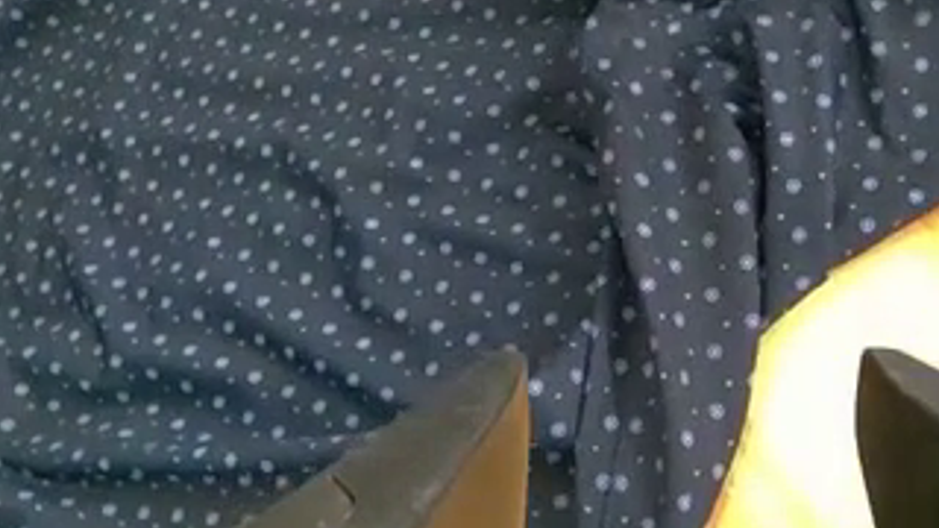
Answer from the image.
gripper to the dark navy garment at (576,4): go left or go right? left
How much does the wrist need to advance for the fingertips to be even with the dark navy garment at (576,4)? 0.293 m
